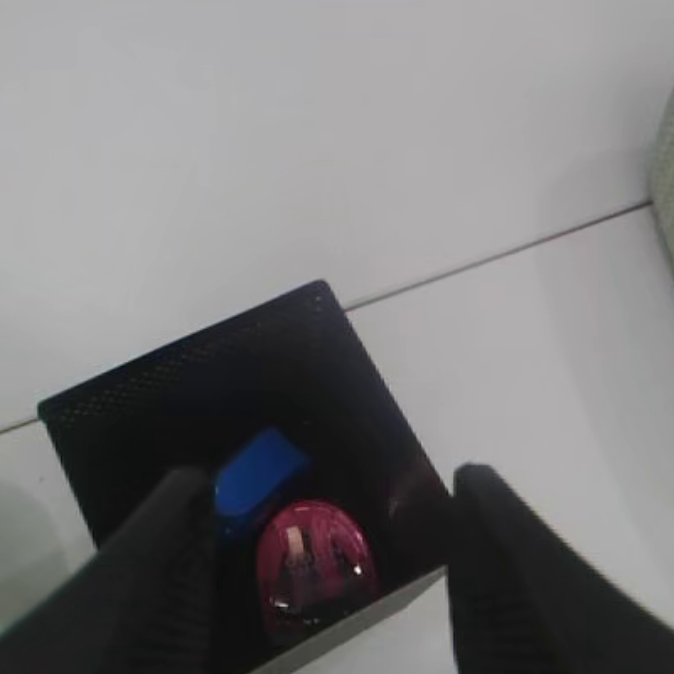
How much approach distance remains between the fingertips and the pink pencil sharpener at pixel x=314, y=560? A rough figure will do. 0.04 m forward.
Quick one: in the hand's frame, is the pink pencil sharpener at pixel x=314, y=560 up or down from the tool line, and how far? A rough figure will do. 0.04 m down.
